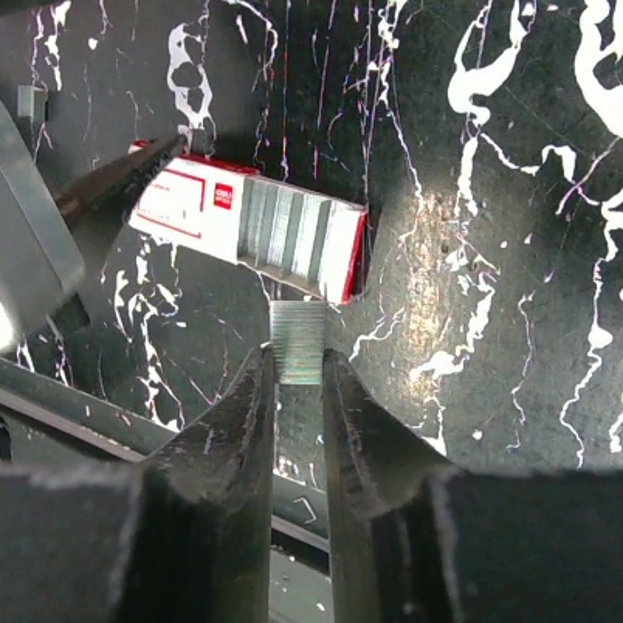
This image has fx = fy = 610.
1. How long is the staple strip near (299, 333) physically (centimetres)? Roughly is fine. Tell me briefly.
The physical length of the staple strip near (299, 333) comes to roughly 2 cm.
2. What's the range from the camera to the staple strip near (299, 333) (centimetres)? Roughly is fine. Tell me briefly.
The staple strip near (299, 333) has a depth from the camera of 14 cm.
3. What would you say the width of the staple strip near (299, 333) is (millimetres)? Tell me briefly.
The width across the staple strip near (299, 333) works out to 12 mm.
